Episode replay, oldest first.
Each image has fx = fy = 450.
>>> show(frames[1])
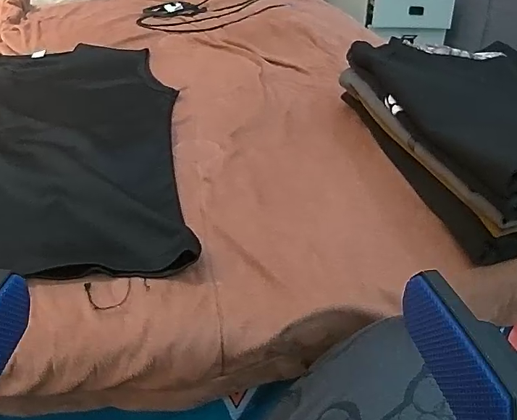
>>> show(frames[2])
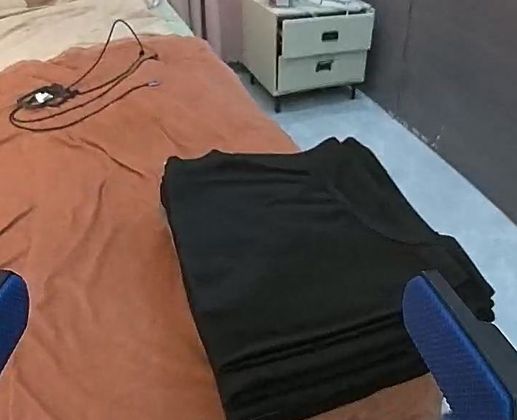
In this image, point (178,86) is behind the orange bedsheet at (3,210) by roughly 24 centimetres.
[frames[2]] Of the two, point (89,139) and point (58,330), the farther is point (89,139).
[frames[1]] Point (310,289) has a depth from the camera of 38 centimetres.
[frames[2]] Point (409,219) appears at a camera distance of 37 centimetres.
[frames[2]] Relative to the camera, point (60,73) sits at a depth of 70 centimetres.
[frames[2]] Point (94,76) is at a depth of 69 centimetres.
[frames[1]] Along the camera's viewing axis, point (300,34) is 85 centimetres out.
